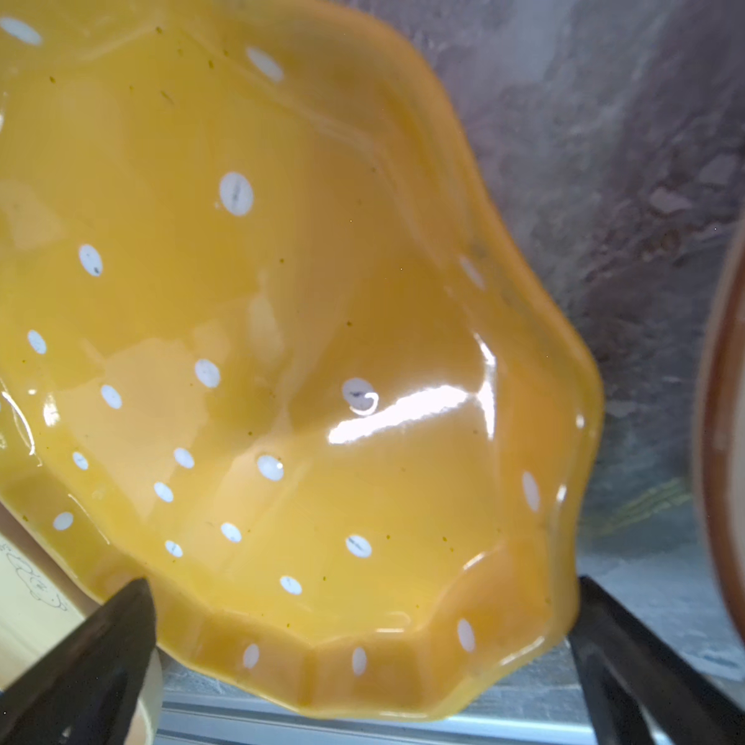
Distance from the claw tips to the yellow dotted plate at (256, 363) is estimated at 5.7 cm.
